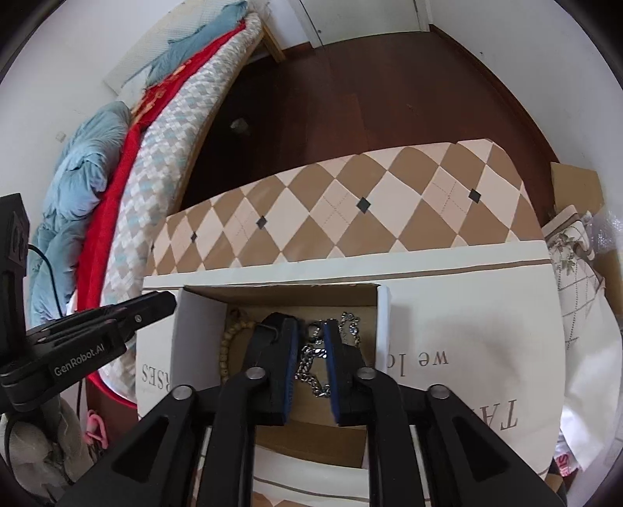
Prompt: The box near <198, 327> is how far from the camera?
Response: roughly 8.5 inches

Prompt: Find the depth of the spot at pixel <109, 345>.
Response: roughly 3.2 inches

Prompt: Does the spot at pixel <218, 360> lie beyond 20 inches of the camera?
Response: no

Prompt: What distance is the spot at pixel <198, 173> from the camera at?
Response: roughly 45.8 inches

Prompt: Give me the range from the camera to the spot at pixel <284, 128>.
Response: roughly 39.9 inches

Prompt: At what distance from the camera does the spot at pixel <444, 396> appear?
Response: roughly 2.4 inches

